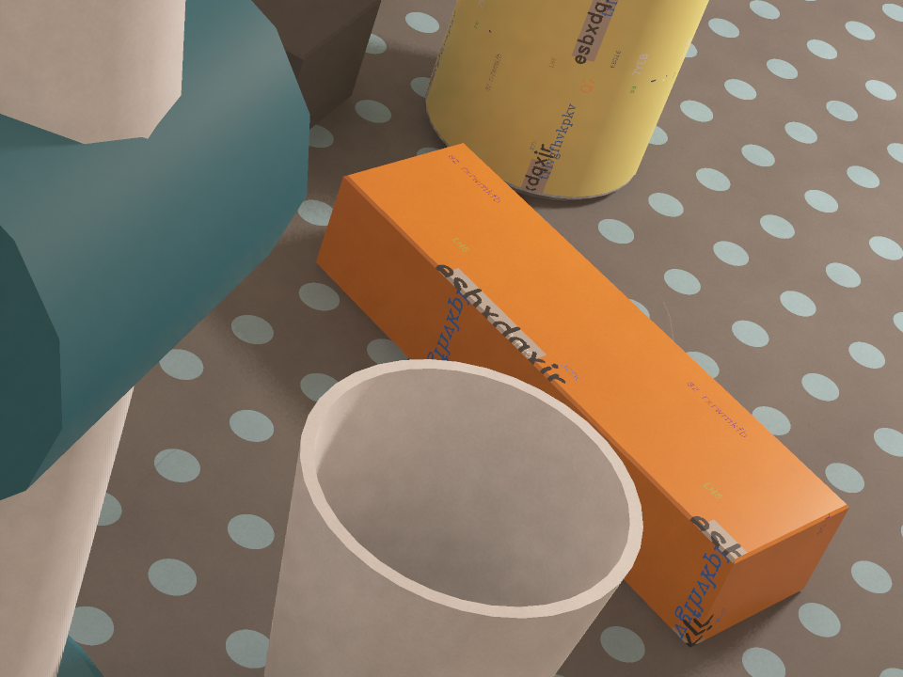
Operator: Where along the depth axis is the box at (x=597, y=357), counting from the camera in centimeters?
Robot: 62.2 centimeters
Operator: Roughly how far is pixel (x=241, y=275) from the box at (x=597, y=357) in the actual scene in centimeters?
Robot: 23.5 centimeters
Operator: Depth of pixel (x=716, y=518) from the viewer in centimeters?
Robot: 58.6 centimeters
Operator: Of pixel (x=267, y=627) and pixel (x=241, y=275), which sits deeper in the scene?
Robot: pixel (x=267, y=627)
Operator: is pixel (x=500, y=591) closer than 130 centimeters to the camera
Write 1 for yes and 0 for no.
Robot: 1
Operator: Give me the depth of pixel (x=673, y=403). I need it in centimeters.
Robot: 61.6 centimeters
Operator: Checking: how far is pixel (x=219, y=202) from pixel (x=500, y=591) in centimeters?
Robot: 19.0 centimeters
